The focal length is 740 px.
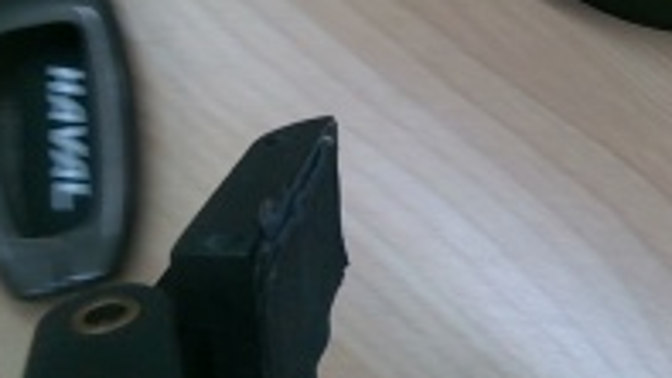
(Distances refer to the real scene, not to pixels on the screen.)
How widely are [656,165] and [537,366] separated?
0.064 m

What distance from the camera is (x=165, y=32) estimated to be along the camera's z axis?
212mm

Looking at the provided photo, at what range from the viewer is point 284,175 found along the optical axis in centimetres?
8.6

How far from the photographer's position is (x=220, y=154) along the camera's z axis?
0.654 ft

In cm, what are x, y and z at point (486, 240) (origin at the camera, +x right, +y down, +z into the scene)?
(3.8, 1.3, 18.8)

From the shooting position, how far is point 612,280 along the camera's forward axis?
182 millimetres

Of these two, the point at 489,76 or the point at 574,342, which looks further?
the point at 489,76

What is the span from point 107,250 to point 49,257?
12mm

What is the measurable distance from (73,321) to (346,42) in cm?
14.9

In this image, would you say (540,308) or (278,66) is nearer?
(540,308)

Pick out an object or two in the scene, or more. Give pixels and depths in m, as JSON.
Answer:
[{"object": "table", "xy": [520, 114], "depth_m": 0.198}, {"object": "car key fob", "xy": [39, 141], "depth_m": 0.185}]

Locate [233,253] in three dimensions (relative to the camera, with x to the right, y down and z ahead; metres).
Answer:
(-0.009, 0.006, 0.072)

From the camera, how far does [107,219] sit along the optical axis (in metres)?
0.181

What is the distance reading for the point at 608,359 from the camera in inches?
6.93

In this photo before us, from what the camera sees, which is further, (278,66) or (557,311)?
(278,66)

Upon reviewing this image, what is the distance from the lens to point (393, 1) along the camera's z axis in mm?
212

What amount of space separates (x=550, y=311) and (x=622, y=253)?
0.025 metres

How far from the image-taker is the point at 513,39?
0.206m
